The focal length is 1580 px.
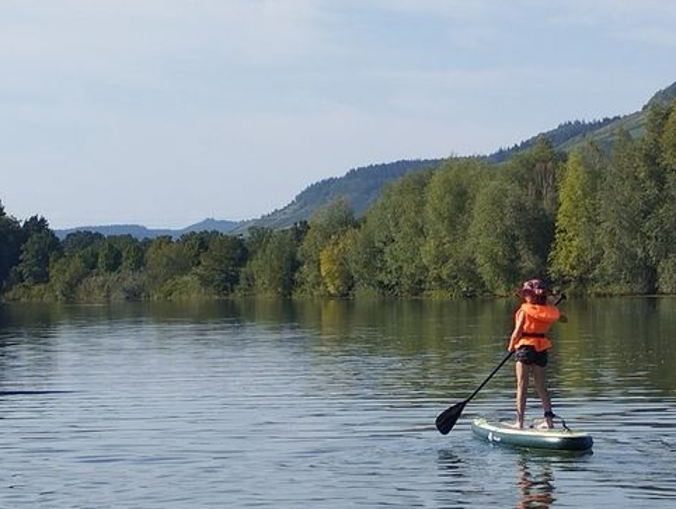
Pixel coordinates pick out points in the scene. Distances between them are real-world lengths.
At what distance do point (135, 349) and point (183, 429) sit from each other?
34747mm

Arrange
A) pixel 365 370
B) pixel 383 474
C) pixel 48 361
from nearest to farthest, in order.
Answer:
pixel 383 474, pixel 365 370, pixel 48 361

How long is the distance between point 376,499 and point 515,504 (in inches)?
71.6

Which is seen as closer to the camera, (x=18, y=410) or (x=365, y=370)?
(x=18, y=410)

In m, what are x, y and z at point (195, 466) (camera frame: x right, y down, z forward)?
(-2.24, 3.33, 24.71)

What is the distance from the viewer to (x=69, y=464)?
2527cm

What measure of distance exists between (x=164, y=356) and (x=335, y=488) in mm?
36877

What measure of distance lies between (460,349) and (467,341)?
619 centimetres

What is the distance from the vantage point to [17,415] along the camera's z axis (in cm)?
3448

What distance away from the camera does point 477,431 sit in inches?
1089

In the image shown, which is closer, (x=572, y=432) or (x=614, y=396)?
(x=572, y=432)

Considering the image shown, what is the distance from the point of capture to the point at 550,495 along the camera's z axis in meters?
21.0

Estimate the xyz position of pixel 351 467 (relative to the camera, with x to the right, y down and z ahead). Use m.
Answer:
(0.20, 3.28, 24.19)

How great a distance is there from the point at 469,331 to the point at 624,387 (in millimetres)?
34160

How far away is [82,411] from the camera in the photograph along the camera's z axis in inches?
1396

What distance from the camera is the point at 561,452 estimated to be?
985 inches

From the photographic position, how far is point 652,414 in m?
31.8

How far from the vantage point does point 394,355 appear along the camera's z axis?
181ft

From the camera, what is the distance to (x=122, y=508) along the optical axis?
798 inches

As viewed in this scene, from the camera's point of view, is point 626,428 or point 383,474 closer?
point 383,474

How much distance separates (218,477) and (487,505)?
15.6 ft

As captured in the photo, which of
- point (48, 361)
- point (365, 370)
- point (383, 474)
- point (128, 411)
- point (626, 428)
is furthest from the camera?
point (48, 361)

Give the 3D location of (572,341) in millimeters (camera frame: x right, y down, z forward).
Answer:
(9178, 3406, 61842)
